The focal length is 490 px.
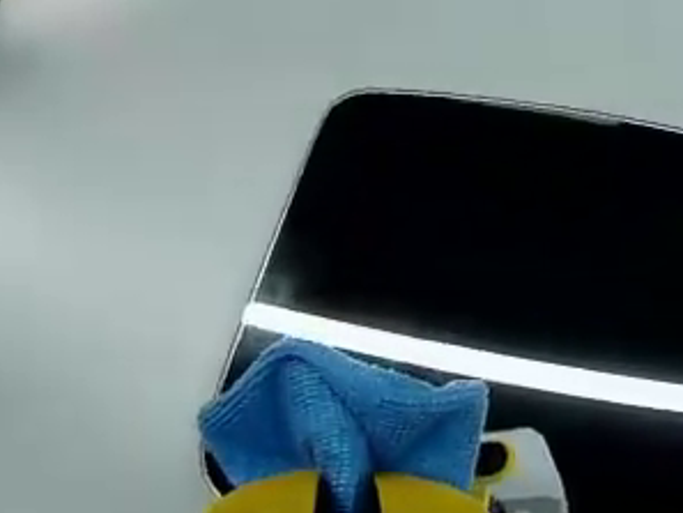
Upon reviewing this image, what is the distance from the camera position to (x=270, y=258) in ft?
0.567

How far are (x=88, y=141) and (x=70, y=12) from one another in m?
0.222

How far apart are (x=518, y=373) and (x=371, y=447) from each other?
0.170 ft

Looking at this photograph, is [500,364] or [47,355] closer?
[500,364]

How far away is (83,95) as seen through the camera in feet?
0.903

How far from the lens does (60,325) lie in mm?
197

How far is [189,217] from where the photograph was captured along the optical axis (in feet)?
0.651

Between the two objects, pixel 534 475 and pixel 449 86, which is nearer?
pixel 534 475

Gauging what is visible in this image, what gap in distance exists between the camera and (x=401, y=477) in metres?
0.103

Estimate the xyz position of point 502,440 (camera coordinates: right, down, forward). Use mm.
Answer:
(45, 51, 122)

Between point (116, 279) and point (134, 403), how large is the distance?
0.058 metres

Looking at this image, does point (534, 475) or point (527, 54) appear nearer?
point (534, 475)

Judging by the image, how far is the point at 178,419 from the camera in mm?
161

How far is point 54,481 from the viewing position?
165mm

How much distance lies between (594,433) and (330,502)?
0.249 ft

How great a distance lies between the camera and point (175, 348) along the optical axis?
0.174 meters

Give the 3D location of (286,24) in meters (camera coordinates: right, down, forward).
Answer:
(-0.029, -0.125, 0.238)

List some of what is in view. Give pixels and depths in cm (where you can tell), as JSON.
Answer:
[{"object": "dark rectangular mirror", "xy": [592, 274]}, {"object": "blue cleaning cloth", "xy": [341, 417], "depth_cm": 10.5}]
